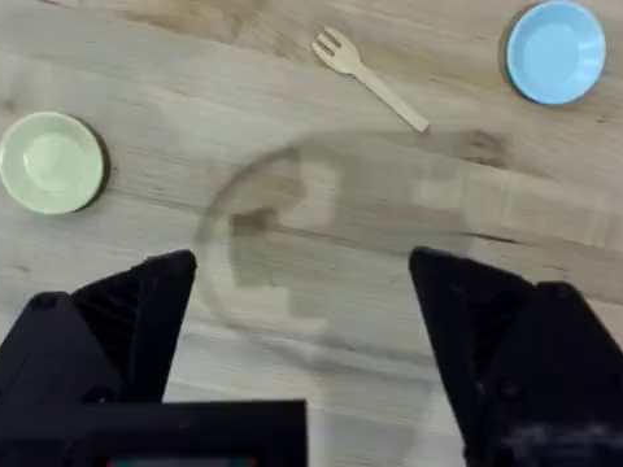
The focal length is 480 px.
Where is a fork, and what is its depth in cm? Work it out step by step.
Pixel: (367, 78)
Edges: (318, 33), (414, 129)
Size in pixels = sqrt((414 - 318)**2 + (129 - 33)**2) = 136 px
True size ~ 10.8 cm
Distance = focal length * true size / size in pixels = 480 * 10.8 / 136 = 38.1 cm
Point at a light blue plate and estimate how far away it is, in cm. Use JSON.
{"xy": [554, 51], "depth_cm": 38.5}
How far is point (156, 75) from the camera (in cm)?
37.5
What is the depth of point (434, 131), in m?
0.391
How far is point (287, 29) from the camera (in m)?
0.376
